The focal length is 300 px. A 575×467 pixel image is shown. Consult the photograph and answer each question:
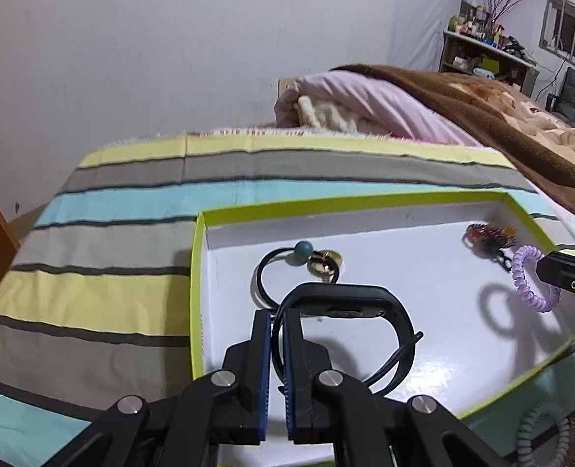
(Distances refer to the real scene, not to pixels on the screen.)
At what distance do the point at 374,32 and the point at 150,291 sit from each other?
175.2 centimetres

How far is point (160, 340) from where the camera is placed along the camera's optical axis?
0.500 ft

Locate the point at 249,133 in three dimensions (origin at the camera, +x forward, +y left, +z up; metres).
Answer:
(0.338, 0.043, 0.117)

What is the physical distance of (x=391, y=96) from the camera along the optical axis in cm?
51.2

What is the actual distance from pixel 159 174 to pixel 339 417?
27.3 cm

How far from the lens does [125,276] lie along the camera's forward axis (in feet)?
0.598

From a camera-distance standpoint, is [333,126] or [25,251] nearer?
[25,251]

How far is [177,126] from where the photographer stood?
1102 millimetres

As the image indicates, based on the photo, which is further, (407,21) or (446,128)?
(407,21)

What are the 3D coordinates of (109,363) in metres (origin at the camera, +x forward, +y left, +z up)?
(0.136, 0.099, -0.072)

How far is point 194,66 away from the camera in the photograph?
0.985m

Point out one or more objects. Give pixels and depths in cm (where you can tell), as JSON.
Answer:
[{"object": "striped bedsheet", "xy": [107, 216], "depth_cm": 22.4}, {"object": "black band", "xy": [378, 311]}, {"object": "white tray", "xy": [201, 296], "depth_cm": 15.1}]

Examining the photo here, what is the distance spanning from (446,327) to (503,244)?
10.1 centimetres

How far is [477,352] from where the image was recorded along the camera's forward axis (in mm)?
152

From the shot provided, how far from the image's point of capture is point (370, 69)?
1.906 ft

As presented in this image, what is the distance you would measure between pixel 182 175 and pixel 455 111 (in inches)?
21.76

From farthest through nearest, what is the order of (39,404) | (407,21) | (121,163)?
(407,21) > (121,163) > (39,404)

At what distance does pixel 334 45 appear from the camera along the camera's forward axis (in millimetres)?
1281
